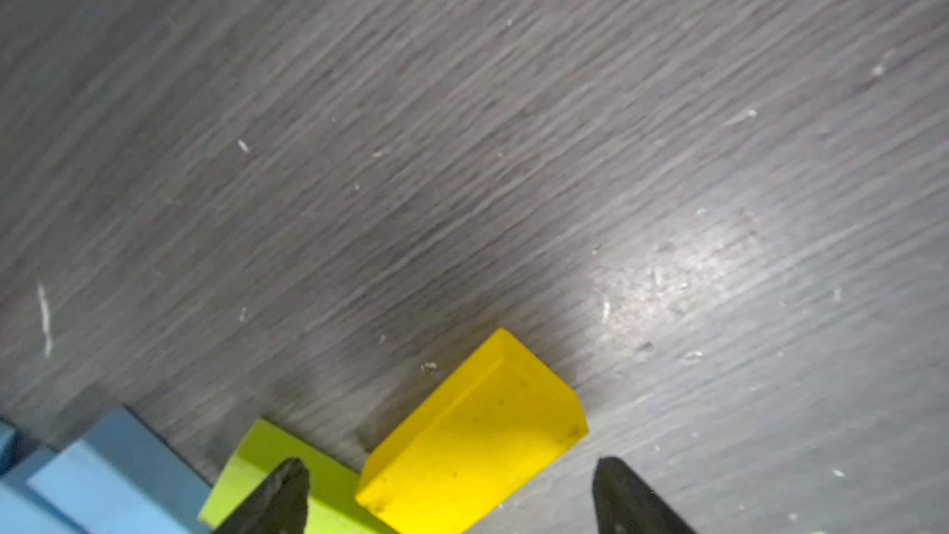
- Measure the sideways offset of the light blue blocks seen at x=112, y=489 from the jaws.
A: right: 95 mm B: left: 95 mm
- B
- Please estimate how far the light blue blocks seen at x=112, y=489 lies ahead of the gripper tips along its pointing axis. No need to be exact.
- 7 mm
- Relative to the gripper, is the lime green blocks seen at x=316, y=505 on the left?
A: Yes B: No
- A
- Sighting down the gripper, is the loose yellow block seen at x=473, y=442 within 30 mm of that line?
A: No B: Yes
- B
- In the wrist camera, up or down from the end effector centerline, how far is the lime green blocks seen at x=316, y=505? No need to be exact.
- Down: 13 mm
